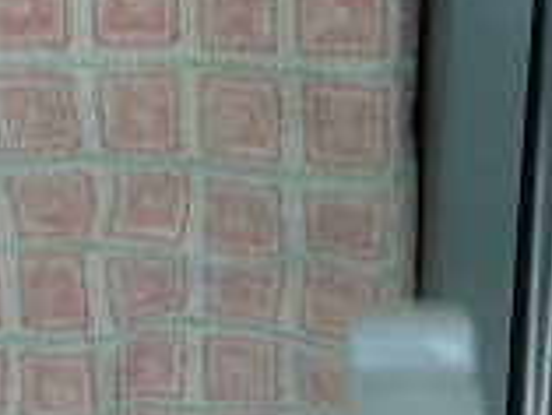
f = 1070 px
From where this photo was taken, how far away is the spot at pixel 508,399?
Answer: about 22.8 cm
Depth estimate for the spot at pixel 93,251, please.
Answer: about 24.1 cm
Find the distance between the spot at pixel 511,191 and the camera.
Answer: about 21.2 cm
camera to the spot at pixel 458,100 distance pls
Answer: about 20.7 cm
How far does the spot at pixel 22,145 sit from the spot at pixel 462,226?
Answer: about 9.5 cm
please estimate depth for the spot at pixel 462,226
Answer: about 21.4 cm
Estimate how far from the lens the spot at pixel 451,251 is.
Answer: about 21.6 cm
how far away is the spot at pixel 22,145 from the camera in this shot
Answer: about 23.2 cm
